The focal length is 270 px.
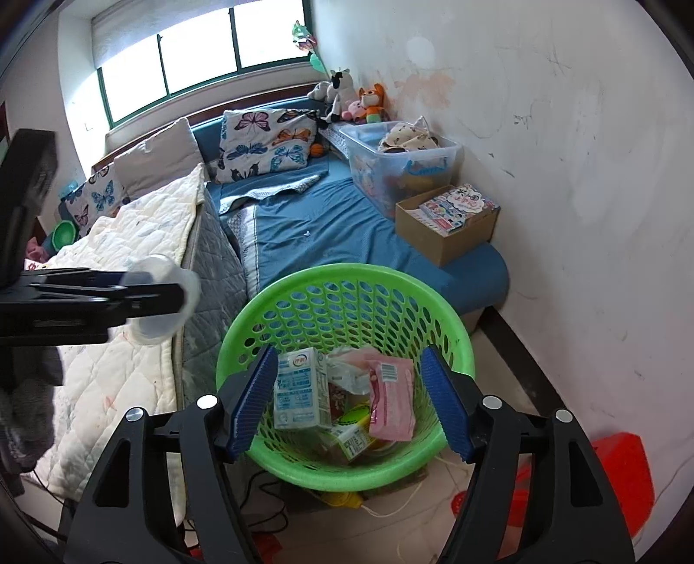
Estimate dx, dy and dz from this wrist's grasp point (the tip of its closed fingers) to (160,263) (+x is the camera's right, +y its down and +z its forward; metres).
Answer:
(-0.135, -0.048, 0.026)

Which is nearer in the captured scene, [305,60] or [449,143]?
[449,143]

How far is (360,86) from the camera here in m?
1.291

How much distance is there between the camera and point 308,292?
1.171 feet

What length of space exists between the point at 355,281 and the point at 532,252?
0.597 m

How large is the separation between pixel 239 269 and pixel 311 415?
1.796ft

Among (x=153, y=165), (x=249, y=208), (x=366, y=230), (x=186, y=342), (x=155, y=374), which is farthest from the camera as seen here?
(x=153, y=165)

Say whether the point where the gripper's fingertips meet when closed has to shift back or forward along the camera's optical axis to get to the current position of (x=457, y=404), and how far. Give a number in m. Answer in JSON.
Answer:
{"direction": "back", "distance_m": 0.051}

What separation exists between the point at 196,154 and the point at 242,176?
37.5 cm

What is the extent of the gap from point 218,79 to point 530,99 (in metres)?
2.427

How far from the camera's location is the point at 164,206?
0.486m

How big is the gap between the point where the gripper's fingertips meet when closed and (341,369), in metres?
0.249

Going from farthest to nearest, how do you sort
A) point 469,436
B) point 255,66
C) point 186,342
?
1. point 255,66
2. point 186,342
3. point 469,436

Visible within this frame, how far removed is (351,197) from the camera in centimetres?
103.8

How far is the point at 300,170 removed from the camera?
1303mm

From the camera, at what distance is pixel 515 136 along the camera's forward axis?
552 mm

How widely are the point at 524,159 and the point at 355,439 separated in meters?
0.751

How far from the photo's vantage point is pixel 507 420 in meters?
0.065

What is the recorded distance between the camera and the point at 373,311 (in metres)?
0.380

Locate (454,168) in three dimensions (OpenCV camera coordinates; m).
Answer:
(0.361, -0.383, 0.810)

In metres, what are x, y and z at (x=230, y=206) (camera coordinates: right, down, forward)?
(-0.543, -0.336, 1.111)

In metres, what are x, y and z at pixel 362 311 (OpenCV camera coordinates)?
(0.019, 0.046, 0.387)

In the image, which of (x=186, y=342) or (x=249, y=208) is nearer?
(x=186, y=342)

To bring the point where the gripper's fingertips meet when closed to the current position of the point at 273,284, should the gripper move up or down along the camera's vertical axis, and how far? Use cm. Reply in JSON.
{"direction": "up", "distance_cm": 3.0}

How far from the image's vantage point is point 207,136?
4.351 ft

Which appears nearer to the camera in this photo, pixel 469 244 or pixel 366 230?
pixel 469 244

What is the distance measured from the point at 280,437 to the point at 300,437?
1.13 inches
